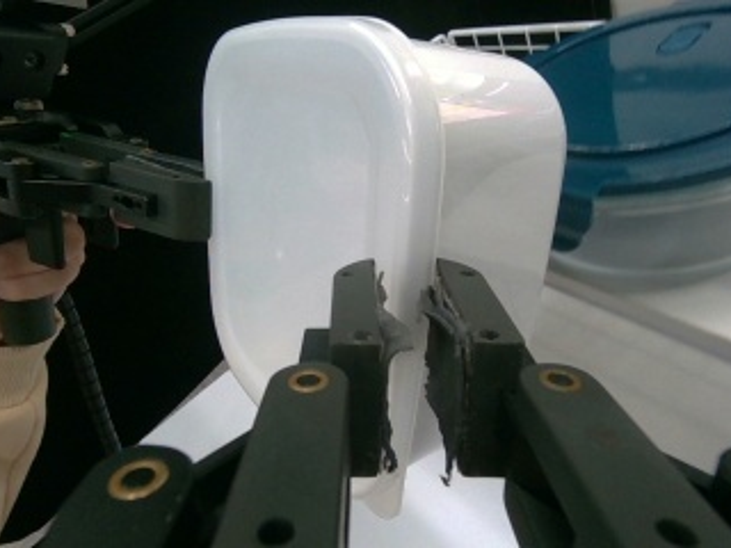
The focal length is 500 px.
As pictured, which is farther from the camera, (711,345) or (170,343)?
(170,343)

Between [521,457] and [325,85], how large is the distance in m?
0.094

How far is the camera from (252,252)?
0.182 m

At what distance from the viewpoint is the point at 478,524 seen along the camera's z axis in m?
0.368

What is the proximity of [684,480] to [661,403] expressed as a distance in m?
0.368

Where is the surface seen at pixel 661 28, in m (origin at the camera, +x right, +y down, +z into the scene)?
(0.143, -0.119, 0.239)

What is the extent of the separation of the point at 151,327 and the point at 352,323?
130.0 centimetres

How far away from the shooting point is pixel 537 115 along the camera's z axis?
0.480 feet

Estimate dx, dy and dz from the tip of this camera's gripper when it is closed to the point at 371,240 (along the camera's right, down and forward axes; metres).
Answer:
(-0.007, -0.014, 0.002)

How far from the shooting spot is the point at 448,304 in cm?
9.0

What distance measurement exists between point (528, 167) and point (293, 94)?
71 millimetres

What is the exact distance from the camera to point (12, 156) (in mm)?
180

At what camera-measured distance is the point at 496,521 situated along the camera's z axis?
1.197 ft

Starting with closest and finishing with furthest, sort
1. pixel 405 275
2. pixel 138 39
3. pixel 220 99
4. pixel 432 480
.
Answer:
pixel 405 275 < pixel 220 99 < pixel 432 480 < pixel 138 39

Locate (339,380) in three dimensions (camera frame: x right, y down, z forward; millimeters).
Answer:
(-4, 15, 69)

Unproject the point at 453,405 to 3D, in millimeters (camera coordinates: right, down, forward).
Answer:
(14, 22, 82)

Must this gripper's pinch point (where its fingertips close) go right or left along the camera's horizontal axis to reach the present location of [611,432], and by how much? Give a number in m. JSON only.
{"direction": "right", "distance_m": 0.021}

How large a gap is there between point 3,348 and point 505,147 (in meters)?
0.278

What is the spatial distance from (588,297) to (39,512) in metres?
1.603

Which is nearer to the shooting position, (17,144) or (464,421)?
(464,421)

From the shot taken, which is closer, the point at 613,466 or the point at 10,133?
the point at 613,466

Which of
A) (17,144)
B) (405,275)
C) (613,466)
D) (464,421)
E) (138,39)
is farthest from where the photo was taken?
(138,39)

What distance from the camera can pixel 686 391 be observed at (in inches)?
14.24

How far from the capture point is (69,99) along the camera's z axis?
0.962 m

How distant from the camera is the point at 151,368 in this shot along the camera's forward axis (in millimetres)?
1300

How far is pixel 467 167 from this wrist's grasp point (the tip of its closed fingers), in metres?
0.037

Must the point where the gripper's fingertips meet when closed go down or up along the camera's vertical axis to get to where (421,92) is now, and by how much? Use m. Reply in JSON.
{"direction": "up", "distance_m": 0.042}
